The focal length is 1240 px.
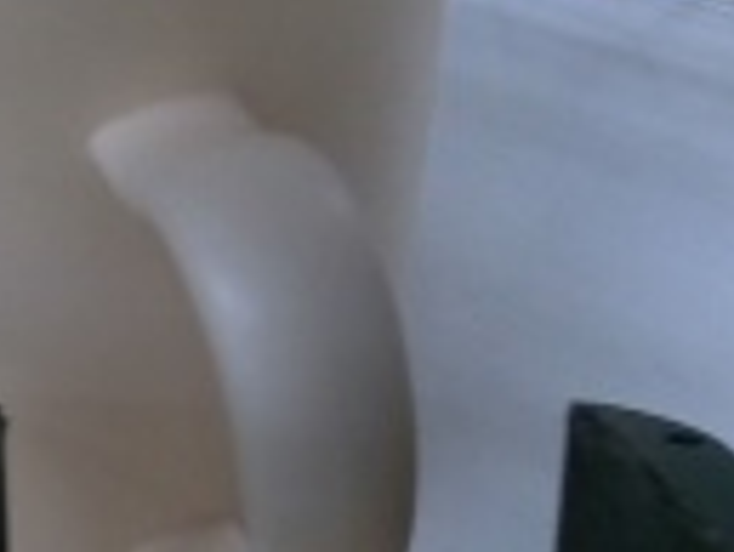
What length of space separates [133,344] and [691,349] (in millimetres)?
96

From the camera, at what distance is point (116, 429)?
0.118 meters

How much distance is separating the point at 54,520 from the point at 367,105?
0.055 meters

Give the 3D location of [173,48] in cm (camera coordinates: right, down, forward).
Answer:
(-1.7, -1.9, 10.8)

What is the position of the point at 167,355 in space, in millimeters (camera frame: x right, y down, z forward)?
(-20, 8, 120)

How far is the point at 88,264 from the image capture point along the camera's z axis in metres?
0.117

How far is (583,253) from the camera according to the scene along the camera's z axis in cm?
19.4

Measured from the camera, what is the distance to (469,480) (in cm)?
16.1

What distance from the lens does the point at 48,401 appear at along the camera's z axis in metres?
0.112

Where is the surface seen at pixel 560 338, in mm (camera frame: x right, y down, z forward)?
(26, 9, 181)

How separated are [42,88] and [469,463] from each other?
8.2cm

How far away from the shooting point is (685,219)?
201 millimetres

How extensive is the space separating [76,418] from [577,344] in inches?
3.40

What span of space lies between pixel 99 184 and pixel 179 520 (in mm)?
40

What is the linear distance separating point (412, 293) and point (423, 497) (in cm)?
3.6

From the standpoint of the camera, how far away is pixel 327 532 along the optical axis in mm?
84

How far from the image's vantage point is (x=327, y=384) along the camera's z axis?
8.1cm

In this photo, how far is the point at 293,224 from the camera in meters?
0.084
